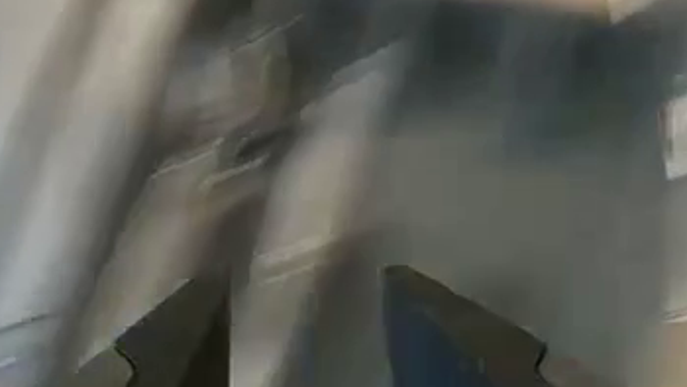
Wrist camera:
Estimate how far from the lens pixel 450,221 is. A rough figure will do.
about 30 cm
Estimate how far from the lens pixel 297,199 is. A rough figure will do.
about 32 cm
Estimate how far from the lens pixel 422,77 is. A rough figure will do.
about 32 cm
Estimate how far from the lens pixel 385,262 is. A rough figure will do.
about 30 cm
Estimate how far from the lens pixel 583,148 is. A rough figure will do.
about 29 cm
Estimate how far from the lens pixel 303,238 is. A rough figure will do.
about 31 cm
